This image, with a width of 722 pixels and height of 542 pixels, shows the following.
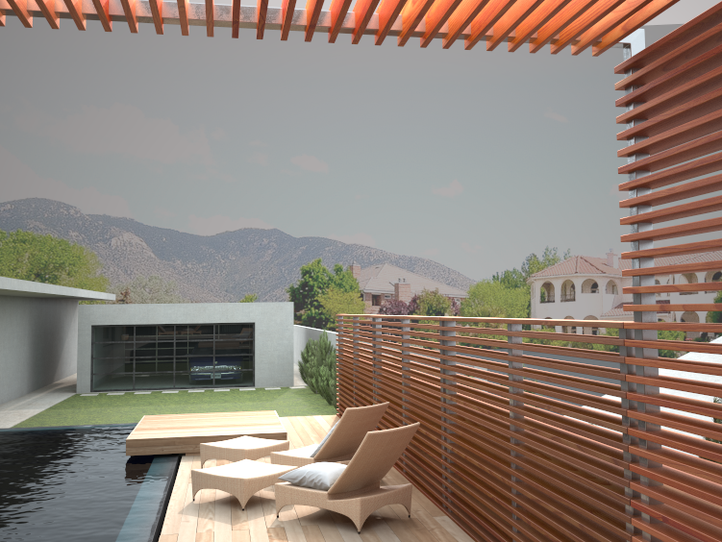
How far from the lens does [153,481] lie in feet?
30.9

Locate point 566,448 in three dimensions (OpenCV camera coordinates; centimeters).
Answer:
(124, 107, 513)

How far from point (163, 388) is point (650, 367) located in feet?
83.1

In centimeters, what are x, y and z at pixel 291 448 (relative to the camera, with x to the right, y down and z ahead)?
(-91, 234, 1143)

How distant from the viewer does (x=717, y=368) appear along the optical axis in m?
3.35

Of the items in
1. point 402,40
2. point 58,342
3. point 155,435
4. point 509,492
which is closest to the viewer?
point 402,40

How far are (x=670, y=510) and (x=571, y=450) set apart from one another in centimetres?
119

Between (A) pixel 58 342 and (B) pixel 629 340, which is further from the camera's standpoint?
(A) pixel 58 342

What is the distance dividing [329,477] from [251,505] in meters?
1.16

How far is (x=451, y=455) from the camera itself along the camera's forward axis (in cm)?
744

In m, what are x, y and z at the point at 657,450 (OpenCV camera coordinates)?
(1.40, 0.85, 3.99)

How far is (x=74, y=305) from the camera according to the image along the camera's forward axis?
35.8m

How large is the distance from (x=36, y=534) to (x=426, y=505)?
11.1ft

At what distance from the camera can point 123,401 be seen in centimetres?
2459

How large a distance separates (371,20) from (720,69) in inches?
61.3

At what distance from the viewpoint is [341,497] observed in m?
7.39

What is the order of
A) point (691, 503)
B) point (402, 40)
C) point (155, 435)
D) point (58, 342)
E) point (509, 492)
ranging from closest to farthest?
point (691, 503)
point (402, 40)
point (509, 492)
point (155, 435)
point (58, 342)

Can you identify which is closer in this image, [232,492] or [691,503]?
[691,503]

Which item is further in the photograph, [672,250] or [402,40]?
[402,40]

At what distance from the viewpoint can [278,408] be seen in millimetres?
21676

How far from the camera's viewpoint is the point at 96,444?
12.2m

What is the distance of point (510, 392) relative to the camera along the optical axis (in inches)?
234

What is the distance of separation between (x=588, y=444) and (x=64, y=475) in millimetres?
7091
